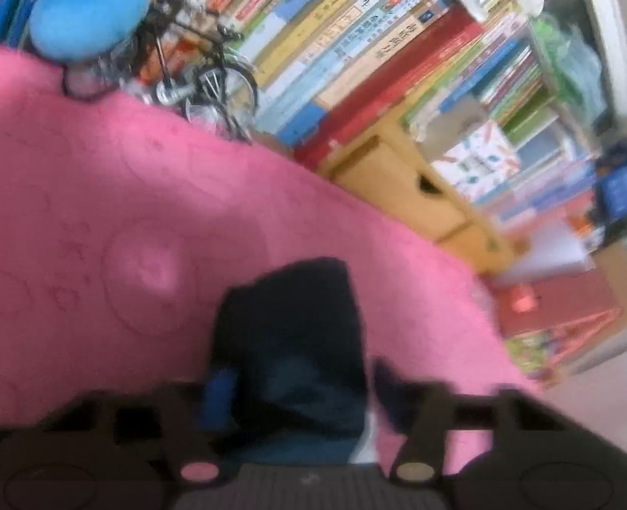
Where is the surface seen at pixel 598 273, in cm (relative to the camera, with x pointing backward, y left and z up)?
(-53.5, -53.7, -2.5)

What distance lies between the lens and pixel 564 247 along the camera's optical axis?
0.592m

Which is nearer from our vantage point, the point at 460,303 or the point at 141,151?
the point at 141,151

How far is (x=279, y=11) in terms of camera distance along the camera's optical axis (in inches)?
9.98

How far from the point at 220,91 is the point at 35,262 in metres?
0.195

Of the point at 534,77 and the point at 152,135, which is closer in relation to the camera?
the point at 152,135

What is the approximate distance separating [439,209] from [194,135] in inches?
12.86

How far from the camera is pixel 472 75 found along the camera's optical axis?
0.369 metres

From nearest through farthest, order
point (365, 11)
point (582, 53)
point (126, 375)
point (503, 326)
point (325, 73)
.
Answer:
1. point (126, 375)
2. point (365, 11)
3. point (325, 73)
4. point (582, 53)
5. point (503, 326)

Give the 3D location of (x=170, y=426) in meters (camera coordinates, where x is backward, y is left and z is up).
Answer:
(-0.074, 0.033, -0.040)

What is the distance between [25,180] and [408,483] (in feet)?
0.686

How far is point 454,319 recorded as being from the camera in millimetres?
461

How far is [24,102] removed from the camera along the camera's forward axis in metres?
0.159

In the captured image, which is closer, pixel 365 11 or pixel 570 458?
pixel 570 458

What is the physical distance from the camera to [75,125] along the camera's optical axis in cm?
18.4

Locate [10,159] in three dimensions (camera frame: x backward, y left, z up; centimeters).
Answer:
(-14.2, 16.3, 5.5)

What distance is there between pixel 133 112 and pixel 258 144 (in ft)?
0.409

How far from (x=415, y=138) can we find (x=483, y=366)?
32.7 cm

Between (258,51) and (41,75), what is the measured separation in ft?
0.597

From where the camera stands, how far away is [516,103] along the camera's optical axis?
0.411 metres

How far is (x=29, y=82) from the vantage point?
16.4 centimetres

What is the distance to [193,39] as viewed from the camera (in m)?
0.237

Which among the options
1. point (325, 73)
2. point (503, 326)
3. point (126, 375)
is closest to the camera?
point (126, 375)
